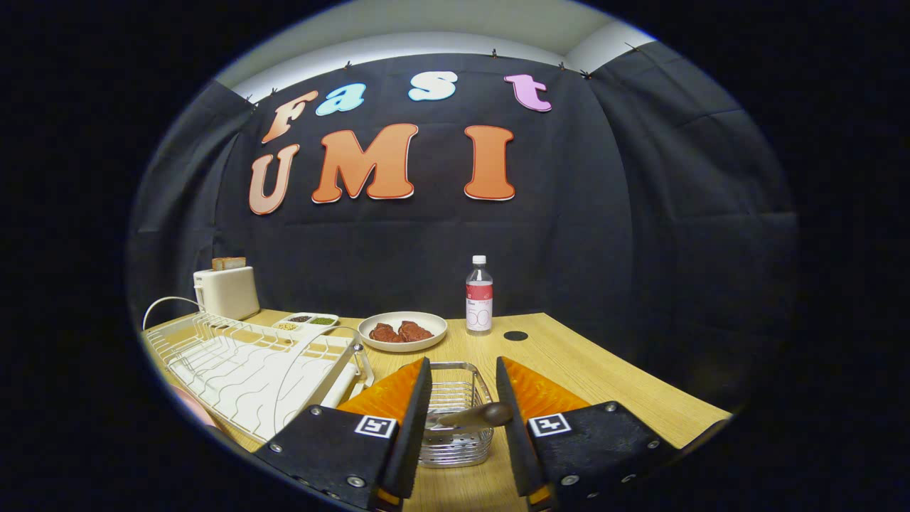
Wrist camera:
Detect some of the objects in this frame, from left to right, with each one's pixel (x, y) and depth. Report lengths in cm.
brown fried chicken: [383, 332]; 46.5 cm
orange letter: [387, 153]; 62.6 cm
brown fried chicken: [409, 331]; 47.9 cm
white plate: [436, 325]; 52.2 cm
clear plastic bottle: [479, 284]; 49.1 cm
orange letter: [489, 181]; 66.7 cm

